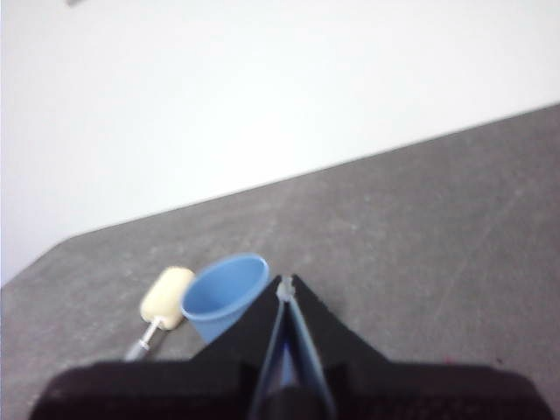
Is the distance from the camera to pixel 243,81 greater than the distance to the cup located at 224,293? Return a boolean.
true
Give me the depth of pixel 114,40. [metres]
0.774 m
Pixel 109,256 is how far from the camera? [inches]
32.1 in
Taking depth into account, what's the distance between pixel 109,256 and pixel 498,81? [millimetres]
809 mm
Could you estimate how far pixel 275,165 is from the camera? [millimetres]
839 mm
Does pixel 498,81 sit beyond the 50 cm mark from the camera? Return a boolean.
true
